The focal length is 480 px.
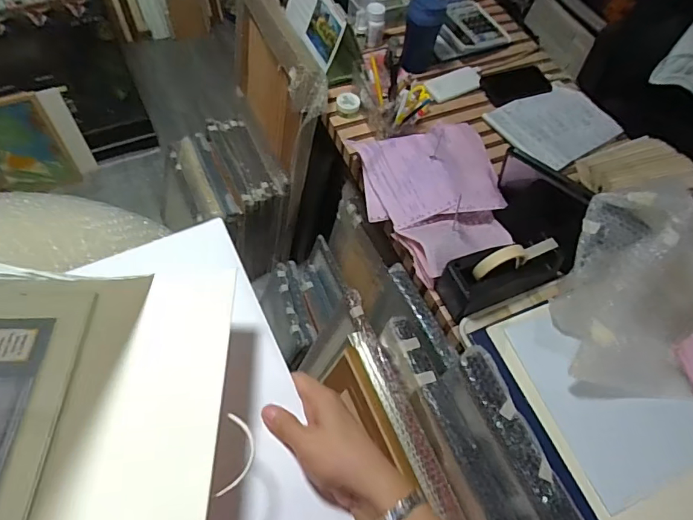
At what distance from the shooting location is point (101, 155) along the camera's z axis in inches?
70.05

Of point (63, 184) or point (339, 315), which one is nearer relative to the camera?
point (339, 315)

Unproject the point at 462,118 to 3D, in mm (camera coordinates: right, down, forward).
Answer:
(259, -315, 1076)

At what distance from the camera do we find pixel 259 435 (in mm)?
436

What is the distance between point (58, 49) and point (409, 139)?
1396 millimetres

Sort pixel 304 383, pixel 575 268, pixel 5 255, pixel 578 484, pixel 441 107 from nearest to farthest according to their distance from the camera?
pixel 304 383
pixel 5 255
pixel 578 484
pixel 575 268
pixel 441 107

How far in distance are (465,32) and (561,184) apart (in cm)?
58.7

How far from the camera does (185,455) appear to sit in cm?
35.7

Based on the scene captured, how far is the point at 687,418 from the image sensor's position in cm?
76.6

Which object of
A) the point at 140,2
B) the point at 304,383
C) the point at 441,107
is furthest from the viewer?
the point at 140,2

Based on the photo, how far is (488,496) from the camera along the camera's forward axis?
2.272 feet

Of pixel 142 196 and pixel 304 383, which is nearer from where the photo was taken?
pixel 304 383

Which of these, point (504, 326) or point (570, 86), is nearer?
point (504, 326)

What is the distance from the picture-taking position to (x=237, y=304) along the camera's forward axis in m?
0.497

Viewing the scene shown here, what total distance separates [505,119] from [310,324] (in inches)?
27.42

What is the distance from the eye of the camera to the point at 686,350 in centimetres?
75.2

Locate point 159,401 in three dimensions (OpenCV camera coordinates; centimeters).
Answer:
(-14.9, 11.3, 38.5)

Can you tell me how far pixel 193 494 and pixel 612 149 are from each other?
0.988 m

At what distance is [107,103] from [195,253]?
1.529 m

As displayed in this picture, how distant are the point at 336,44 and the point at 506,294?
0.622 meters

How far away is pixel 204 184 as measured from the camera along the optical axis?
134.1cm

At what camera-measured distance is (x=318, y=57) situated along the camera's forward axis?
41.50 inches

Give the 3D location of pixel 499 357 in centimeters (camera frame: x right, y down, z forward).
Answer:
(23.8, 15.2, 75.3)
